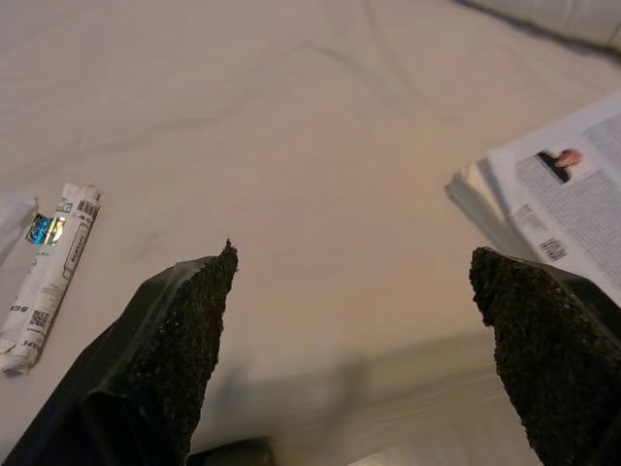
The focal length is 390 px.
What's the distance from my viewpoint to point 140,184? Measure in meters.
0.324

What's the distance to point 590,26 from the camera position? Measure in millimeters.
417

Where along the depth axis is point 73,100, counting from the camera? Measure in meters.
0.383

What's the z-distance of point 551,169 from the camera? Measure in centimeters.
31.3

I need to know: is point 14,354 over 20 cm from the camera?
yep

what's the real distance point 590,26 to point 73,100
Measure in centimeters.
53.9

